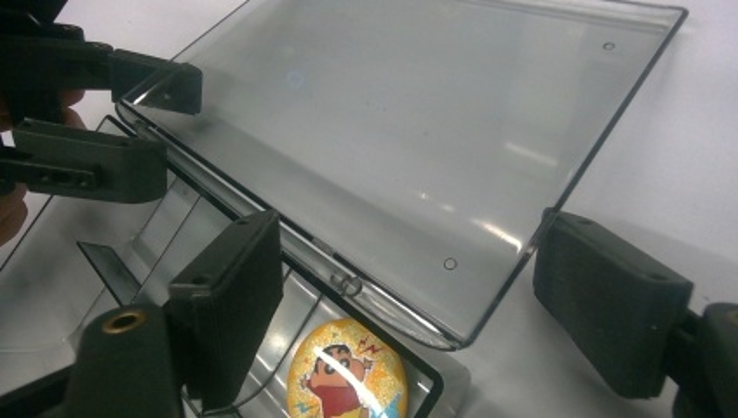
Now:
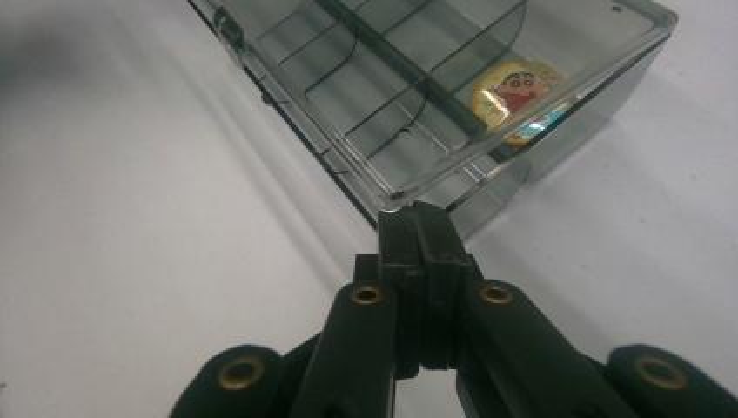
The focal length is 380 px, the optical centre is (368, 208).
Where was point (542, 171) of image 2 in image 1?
out of view
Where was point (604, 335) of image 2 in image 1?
out of view
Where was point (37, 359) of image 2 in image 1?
out of view
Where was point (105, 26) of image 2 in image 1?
out of view
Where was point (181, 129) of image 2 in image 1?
out of view
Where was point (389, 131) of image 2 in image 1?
out of view
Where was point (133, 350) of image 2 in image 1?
out of view
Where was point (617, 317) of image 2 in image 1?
out of view
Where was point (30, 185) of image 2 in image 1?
out of view
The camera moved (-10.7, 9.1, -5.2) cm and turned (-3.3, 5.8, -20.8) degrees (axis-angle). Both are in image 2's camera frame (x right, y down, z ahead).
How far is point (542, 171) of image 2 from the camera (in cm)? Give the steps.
Match in image 1: out of view, so can't triangulate
Depth by eye ≈ 16.0 cm
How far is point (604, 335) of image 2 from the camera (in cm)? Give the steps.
Match in image 1: out of view, so can't triangulate
Depth by eye ≈ 13.7 cm
